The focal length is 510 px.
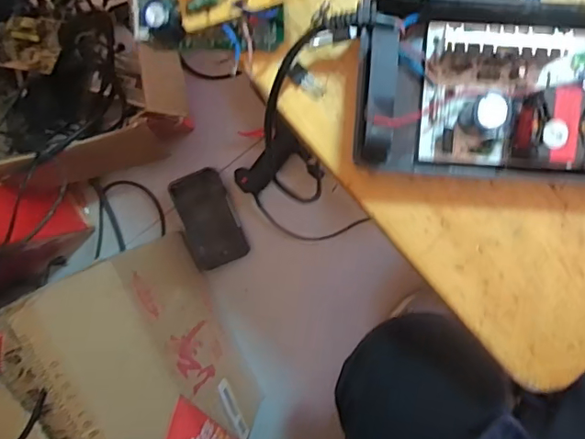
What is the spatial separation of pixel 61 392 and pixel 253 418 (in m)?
0.367

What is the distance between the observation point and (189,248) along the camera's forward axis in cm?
84.8

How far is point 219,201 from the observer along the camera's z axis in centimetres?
85.0

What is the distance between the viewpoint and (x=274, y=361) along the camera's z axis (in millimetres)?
869

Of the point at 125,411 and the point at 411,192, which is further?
the point at 125,411

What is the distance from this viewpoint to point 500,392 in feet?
1.118

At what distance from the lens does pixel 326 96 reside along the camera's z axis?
0.924ft

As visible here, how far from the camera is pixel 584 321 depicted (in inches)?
10.73

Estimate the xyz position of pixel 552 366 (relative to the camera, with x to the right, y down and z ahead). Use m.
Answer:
(0.148, 0.084, 0.276)

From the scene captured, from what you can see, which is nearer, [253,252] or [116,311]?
[116,311]

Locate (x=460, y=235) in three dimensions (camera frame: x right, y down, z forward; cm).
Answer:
(9.4, 0.9, 27.8)

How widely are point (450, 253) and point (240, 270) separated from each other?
0.608m

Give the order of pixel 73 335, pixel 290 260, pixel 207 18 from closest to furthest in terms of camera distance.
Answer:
pixel 207 18
pixel 73 335
pixel 290 260

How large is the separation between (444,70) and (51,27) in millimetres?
710

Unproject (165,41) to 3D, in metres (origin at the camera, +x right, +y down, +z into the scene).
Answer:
(-0.064, -0.091, 0.278)

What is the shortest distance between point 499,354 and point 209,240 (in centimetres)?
61.6

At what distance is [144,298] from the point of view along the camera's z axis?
62.1 cm

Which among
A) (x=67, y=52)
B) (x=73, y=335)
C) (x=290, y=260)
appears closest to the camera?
(x=73, y=335)

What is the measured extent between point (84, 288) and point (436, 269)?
0.426 m

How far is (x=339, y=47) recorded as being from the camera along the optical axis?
28.0 centimetres

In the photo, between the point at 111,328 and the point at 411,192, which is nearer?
the point at 411,192

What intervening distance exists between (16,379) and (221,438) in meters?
0.237

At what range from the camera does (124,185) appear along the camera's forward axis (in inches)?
34.59
